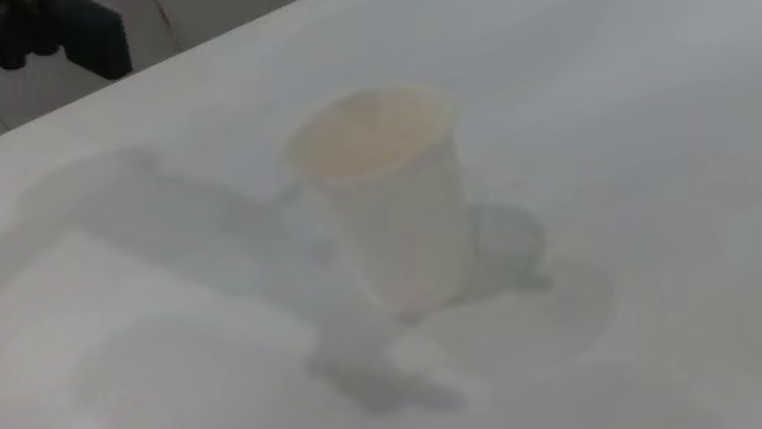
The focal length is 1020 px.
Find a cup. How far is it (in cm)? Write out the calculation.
Location: (385, 199)
Edge pixels: (344, 98), (465, 282)
Apparent size = sqrt((465 - 344)^2 + (282 - 98)^2) = 220 px
Actual size: about 9.8 cm
Distance from the camera = focal length * actual size / apparent size = 1020 * 9.8 / 220 = 45.4 cm
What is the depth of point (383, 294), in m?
0.465
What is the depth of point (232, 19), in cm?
208.6
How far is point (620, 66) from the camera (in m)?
0.587
